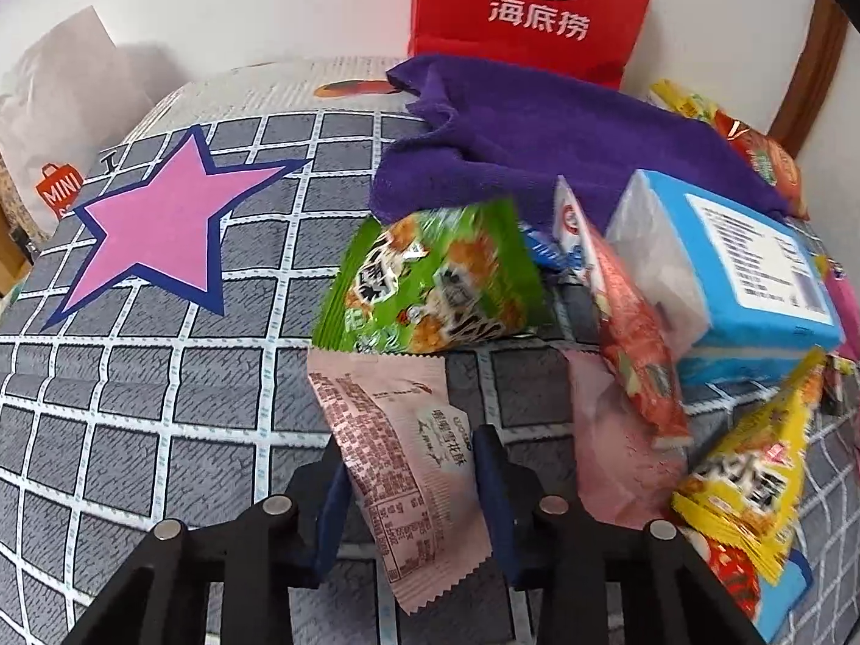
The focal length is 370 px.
Prompt: From the camera's point of view, is the purple cloth or the green wrapper farther away?
A) the purple cloth
B) the green wrapper
Response: A

Prompt: How about the green wrapper, does it exceed 4in across?
A) Yes
B) No
Response: B

Prompt: From where this photo was taken, how far away is the pink star?
A) 10.3in
B) 4.6in
C) 6.9in
D) 15.5in
Response: C

Prompt: what is distance of the grey checked sheet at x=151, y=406 to the camera
A) 1.5in
B) 2.7in
C) 4.8in
Response: C

